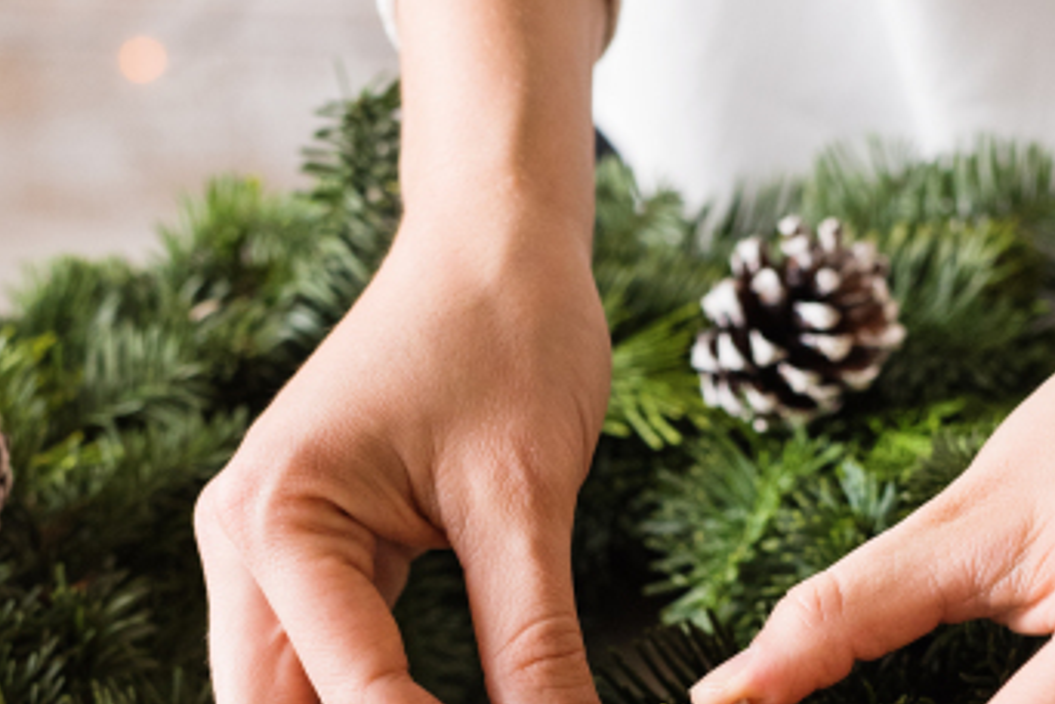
- Depth reading at the pine cone at [797, 325]? (in millimeters) Roughly is fine.
- 562 millimetres
- I want to know how far the surface at [997, 575] is from the camera. (in millimeters) Roughly is fine.
- 449 millimetres
- What's the distance from my viewpoint to the surface at [513, 226]? (in millimeters) Roughly is fine.
- 499 millimetres
- Relative to the camera, is the surface at [652, 316] nearer than the surface at [485, 517]? (yes/no)
- no
